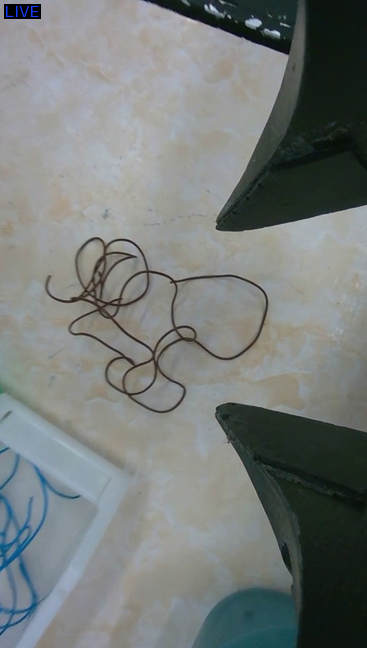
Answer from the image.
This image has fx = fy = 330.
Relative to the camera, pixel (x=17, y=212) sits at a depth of 271 millimeters.
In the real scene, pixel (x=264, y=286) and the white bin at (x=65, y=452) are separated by 196 millimeters, point to point.
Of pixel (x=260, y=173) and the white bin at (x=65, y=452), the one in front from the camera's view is pixel (x=260, y=173).
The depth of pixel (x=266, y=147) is 90 millimeters.
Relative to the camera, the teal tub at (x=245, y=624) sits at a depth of 225 millimeters.
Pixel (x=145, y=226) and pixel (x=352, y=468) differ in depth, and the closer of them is pixel (x=352, y=468).
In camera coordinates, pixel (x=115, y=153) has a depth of 264 millimeters.
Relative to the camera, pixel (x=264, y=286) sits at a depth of 260 millimeters.
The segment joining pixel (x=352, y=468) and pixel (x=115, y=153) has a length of 266 millimeters.
